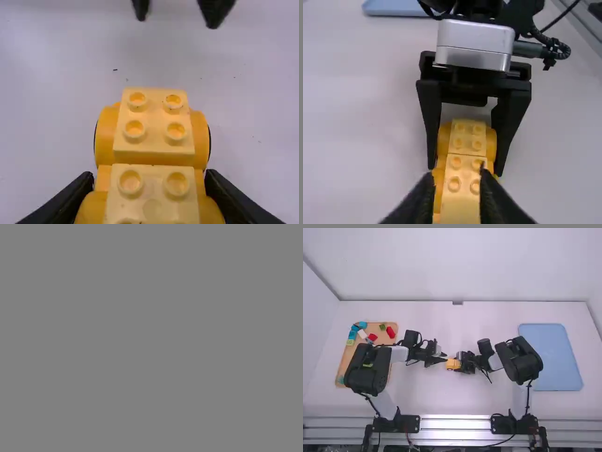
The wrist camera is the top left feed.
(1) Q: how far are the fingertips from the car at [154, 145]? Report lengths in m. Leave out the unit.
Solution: 0.032
